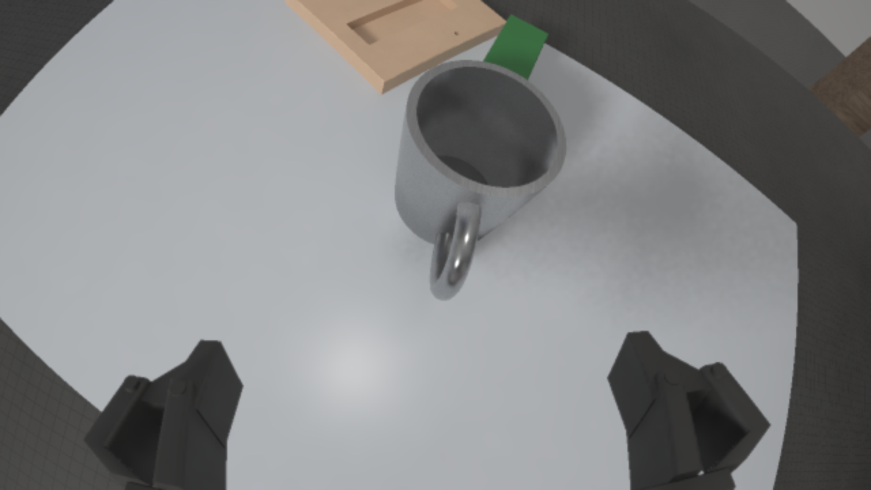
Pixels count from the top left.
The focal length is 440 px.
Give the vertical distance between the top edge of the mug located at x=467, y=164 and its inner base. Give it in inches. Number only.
2.8
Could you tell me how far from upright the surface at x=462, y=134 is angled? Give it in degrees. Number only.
6
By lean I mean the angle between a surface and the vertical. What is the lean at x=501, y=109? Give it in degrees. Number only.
5
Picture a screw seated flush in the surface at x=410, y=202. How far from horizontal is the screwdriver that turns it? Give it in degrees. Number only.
6
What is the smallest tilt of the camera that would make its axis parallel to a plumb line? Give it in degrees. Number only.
25
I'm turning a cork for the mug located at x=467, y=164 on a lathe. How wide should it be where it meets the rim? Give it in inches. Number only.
2.5
